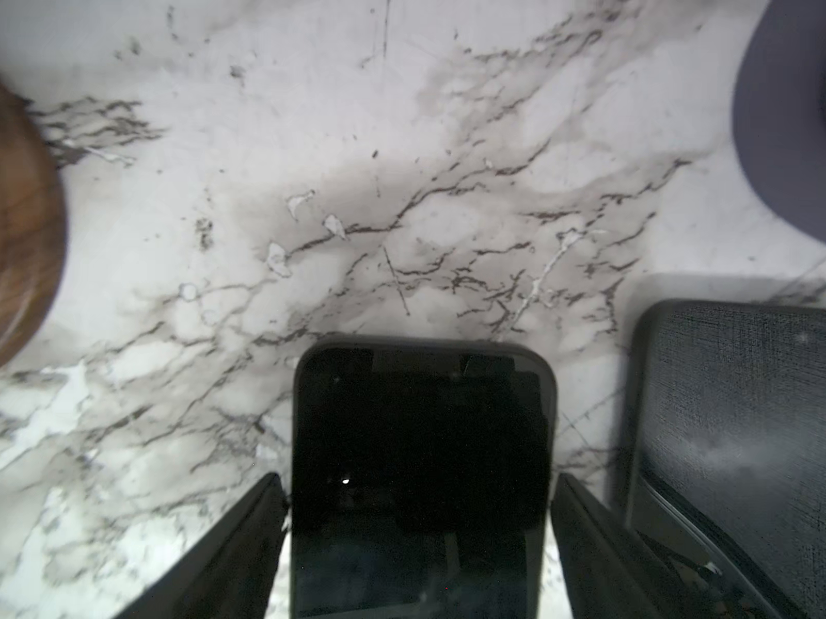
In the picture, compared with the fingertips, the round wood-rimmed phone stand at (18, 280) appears higher.
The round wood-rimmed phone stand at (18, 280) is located 12 cm from the end effector's fingertips.
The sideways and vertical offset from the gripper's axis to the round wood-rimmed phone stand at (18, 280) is 11 cm left and 5 cm up.
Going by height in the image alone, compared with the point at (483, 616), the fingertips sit higher.
